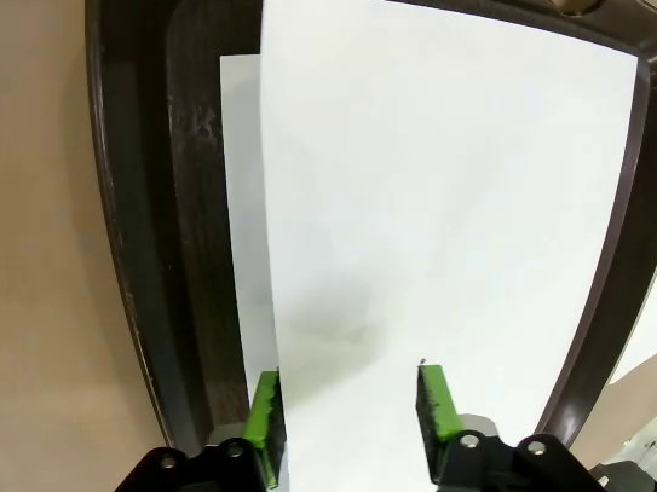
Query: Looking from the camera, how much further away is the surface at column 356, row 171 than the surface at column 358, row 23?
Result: My estimate is 23 mm.
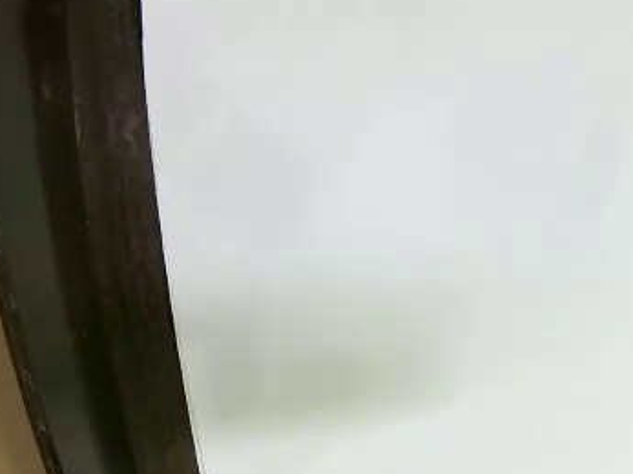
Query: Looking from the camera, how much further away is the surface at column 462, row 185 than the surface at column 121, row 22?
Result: My estimate is 42 mm.
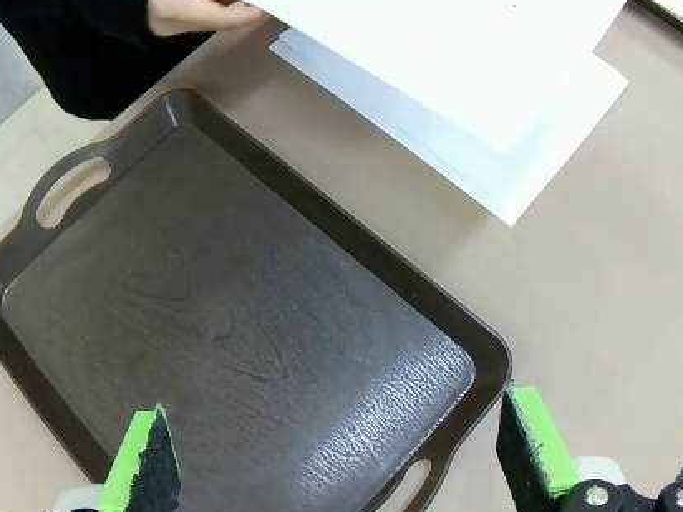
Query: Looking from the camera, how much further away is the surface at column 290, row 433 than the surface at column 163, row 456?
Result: My estimate is 309 mm.
